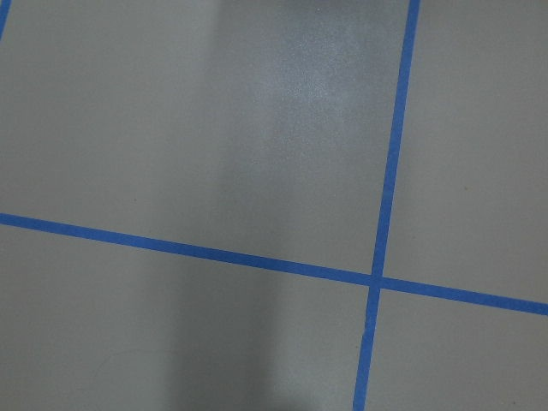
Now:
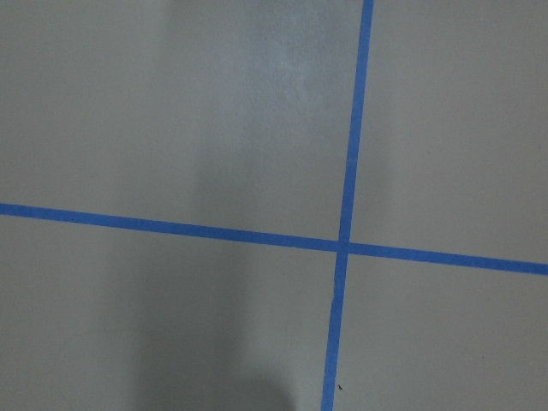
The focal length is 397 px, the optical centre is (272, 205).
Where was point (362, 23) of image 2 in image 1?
[404, 54]
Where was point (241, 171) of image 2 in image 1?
[277, 200]
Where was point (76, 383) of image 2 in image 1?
[112, 399]
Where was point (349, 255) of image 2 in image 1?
[382, 290]
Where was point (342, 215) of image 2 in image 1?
[377, 248]
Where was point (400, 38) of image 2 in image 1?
[442, 70]
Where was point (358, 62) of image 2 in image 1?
[398, 93]
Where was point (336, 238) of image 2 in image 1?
[369, 272]
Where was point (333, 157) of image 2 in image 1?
[369, 189]
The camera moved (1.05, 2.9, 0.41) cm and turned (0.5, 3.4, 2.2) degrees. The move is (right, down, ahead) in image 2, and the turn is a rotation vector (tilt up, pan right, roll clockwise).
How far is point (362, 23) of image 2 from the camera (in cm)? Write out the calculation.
Same point in image 1: (404, 54)
Lens distortion: small
Corrected for the turn = (404, 54) rotated by (-0.5, -3.4, -2.2) degrees = (372, 56)
Disparity in y = 56 - 23 = 33 px
Pixels from centre = 56 - 205 = -149 px
Depth = (focal length * move down - pixels from centre * move ahead) / disparity = (397 * 2.9 - (-149) * 0.41) / 33 = (1151.3 - (-61.09)) / 33 = 1212.39 / 33 = 36.7 cm
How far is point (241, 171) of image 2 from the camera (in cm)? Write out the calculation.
Same point in image 1: (277, 200)
Lens distortion: small
Corrected for the turn = (277, 200) rotated by (-0.5, -3.4, -2.2) degrees = (253, 204)
Disparity in y = 204 - 171 = 33 px
Pixels from centre = 204 - 205 = -1 px
Depth = (focal length * move down - pixels from centre * move ahead) / disparity = (397 * 2.9 - (-1) * 0.41) / 33 = (1151.3 - (-0.41)) / 33 = 1151.71 / 33 = 34.9 cm
